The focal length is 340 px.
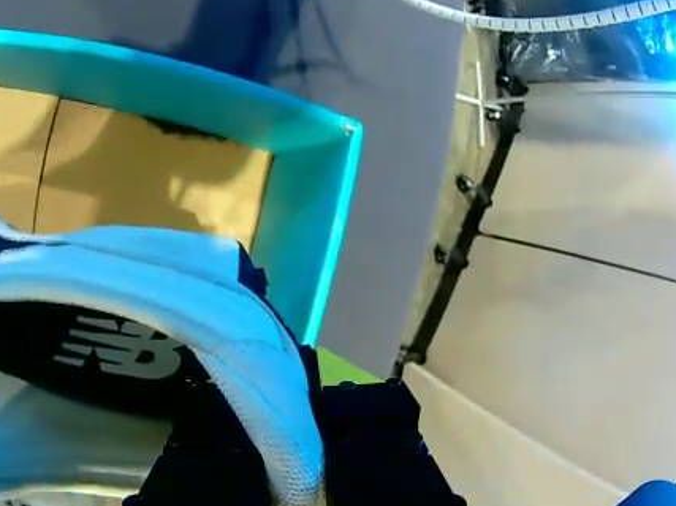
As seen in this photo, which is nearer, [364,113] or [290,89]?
[290,89]

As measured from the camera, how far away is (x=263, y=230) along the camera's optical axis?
0.297m

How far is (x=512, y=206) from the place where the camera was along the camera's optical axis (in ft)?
4.784

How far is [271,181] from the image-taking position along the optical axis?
0.979 ft

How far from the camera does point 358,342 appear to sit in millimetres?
416

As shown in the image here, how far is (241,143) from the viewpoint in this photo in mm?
285

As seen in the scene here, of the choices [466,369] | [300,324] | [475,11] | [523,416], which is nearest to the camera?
[300,324]

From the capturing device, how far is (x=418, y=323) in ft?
5.370

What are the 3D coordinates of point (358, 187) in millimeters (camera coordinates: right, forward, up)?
(23, 366, 72)

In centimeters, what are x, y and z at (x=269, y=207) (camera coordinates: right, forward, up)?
(-6.0, 29.0, 4.0)

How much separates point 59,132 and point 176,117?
113 millimetres

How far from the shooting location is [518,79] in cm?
158.4

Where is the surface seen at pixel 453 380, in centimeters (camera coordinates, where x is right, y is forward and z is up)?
(51.3, 133.3, -55.9)

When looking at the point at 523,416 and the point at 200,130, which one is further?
the point at 523,416

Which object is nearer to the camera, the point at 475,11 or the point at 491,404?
the point at 491,404

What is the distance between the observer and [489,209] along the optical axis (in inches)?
61.46

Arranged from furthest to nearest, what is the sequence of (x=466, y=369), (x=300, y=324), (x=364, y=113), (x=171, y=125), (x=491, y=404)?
(x=466, y=369) > (x=491, y=404) > (x=364, y=113) > (x=171, y=125) > (x=300, y=324)

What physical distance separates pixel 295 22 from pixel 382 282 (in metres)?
0.316

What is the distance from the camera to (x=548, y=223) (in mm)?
1265

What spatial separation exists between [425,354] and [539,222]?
805mm

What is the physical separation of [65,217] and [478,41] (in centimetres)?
205.3

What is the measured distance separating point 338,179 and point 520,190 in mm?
1570

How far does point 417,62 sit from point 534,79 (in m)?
1.707
